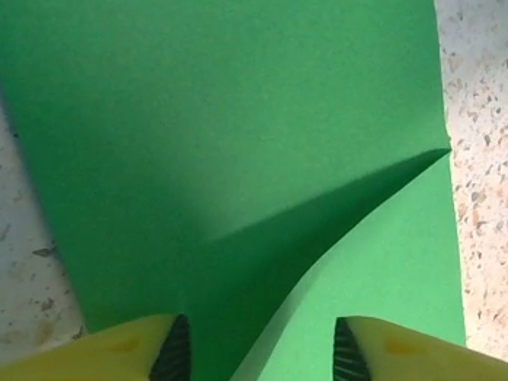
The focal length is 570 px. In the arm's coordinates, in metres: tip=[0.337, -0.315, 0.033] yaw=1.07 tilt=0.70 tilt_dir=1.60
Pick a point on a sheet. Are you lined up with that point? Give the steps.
Sheet: pixel (211, 34)
Where the gripper would land if lowered vertically: (202, 302)
Error right in the picture ≈ 0.002 m
Error up in the picture ≈ 0.050 m
Picture right, in the arm's axes = (cos(yaw), sin(yaw)) = (cos(1.07), sin(1.07)) = (0.480, 0.877)
Picture up, in the arm's axes = (-sin(yaw), cos(yaw)) = (-0.877, 0.480)
Move = error right × picture right + error up × picture up = 0.002 × (0.480, 0.877) + 0.050 × (-0.877, 0.480) = (-0.043, 0.026) m
Goal = tip + move = (0.337, -0.315) + (-0.043, 0.026) = (0.294, -0.289) m
Distance to move = √((-0.043)² + 0.026²) = 0.050 m
Lined up (within 0.02 m)? 0.050 ≥ 0.02, so no
